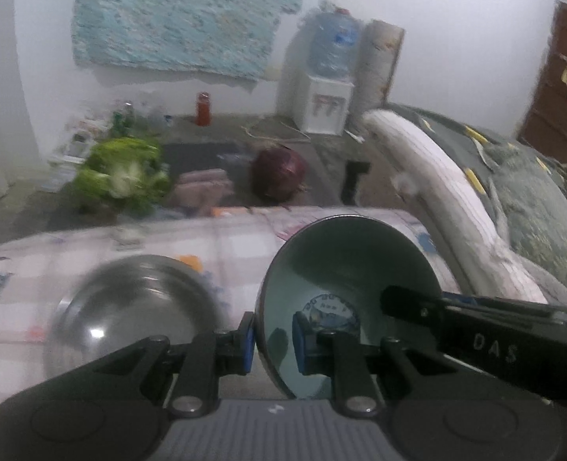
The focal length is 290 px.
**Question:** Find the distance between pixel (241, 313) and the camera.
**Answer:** That's 28.6 cm.

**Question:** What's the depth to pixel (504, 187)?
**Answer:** Around 43.9 cm.

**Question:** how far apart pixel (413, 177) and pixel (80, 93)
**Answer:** approx 192.8 cm

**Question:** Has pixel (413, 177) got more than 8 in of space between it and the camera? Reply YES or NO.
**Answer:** YES

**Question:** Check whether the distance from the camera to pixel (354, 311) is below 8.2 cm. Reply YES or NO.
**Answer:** NO

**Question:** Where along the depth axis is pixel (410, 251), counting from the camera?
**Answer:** Around 16.8 cm.

